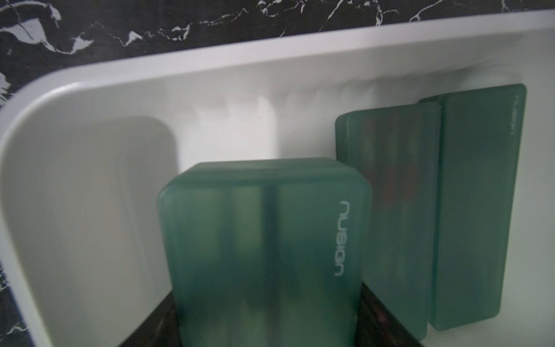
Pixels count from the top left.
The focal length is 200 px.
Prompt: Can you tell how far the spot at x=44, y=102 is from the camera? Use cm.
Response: ~8.0 cm

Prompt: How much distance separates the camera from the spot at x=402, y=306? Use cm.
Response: ~17.1 cm

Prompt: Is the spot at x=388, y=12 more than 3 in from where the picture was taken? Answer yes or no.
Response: yes

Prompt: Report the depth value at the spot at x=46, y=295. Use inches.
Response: ~3.5 in

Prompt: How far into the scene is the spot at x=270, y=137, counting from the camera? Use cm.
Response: ~15.2 cm

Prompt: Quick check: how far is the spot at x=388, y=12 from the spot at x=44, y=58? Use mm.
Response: ~243 mm

